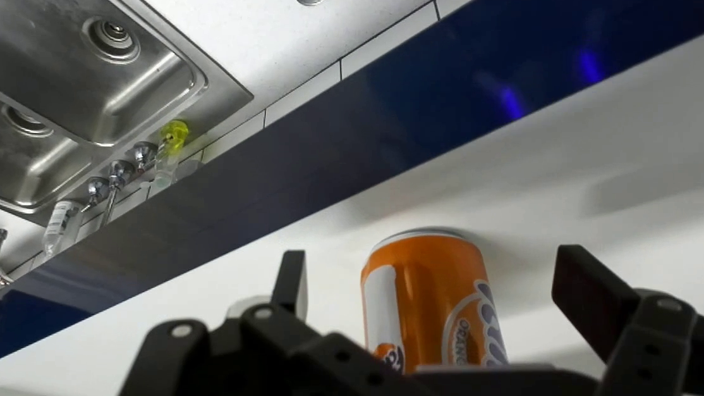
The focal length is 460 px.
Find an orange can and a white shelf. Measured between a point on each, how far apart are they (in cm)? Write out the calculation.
Orange can: pixel (431, 301), depth ≈ 17.4 cm
White shelf: pixel (143, 306), depth ≈ 25.0 cm
Offset in the image plane ≈ 14.2 cm
Depth offset = 25.0 - 17.4 = 7.6 cm
Distance = √(offset in the image plane² + depth offset²) = √(14.2² + 7.6²) = 16.1 cm
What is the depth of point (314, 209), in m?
0.186
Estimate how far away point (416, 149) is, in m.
0.168
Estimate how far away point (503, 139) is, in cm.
15.7
